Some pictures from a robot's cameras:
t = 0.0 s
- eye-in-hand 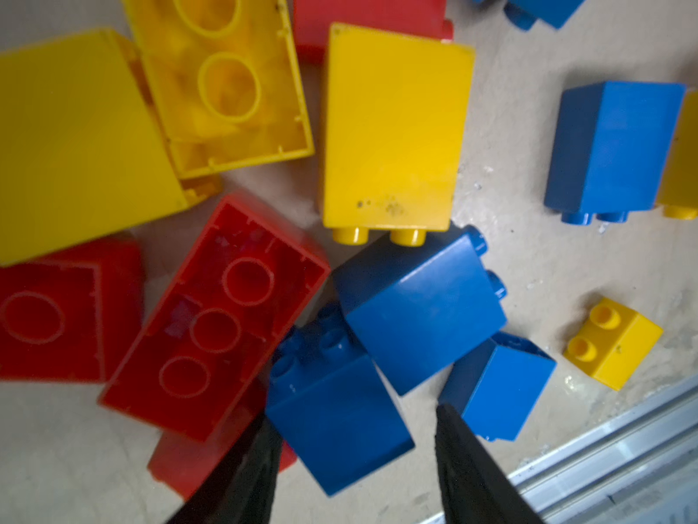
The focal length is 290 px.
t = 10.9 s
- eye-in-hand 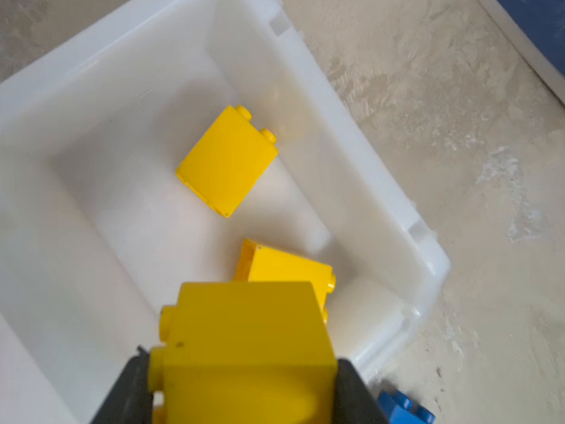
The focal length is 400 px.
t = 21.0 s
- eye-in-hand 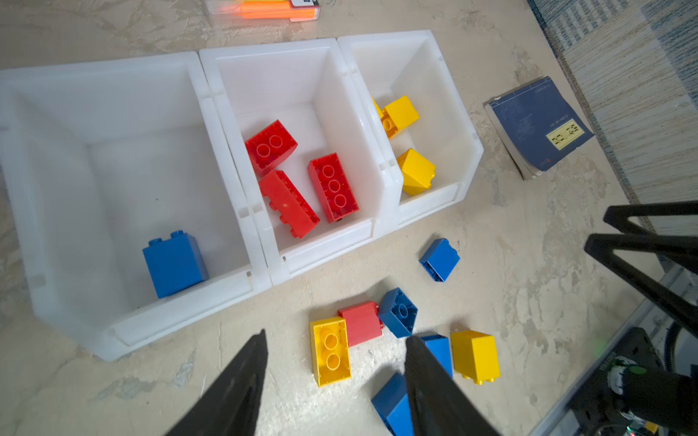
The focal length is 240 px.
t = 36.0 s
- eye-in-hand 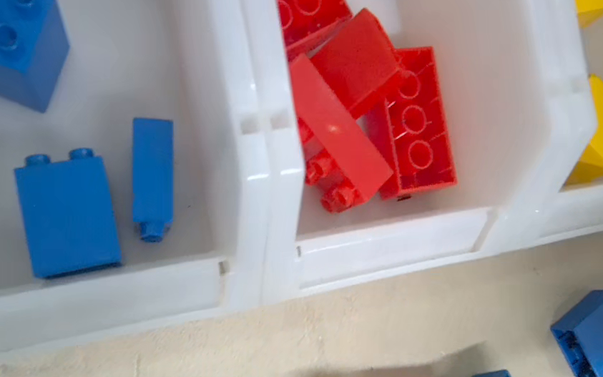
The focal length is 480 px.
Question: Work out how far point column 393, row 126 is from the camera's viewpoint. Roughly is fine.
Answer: 24 cm.

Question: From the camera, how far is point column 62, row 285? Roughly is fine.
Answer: 16 cm.

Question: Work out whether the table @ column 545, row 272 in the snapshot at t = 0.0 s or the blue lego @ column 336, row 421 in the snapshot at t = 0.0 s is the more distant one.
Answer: The table.

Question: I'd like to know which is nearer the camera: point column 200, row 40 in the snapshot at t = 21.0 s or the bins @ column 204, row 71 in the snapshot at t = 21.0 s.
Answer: The bins @ column 204, row 71 in the snapshot at t = 21.0 s.

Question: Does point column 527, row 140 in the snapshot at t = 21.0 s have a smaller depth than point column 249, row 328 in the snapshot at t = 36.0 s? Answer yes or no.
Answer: No.

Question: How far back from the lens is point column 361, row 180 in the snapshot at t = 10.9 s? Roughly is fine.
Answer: 15 cm.

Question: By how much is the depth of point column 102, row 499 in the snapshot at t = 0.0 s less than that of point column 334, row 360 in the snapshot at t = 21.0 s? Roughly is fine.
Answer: 11 cm.

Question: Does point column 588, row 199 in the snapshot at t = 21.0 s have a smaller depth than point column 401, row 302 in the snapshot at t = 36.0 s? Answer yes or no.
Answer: No.

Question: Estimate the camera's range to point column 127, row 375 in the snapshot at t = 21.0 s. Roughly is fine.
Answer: 20 cm.

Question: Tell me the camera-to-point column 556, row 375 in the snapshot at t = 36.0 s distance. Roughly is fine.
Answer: 27 cm.

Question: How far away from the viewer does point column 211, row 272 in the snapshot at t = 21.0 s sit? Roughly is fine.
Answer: 23 cm.

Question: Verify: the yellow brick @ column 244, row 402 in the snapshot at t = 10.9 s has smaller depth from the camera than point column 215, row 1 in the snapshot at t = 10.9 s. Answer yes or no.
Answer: Yes.

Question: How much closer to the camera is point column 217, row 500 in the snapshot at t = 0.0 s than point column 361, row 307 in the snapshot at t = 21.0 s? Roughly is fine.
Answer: 19 cm.

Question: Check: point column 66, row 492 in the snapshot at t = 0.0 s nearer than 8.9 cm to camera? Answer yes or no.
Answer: No.

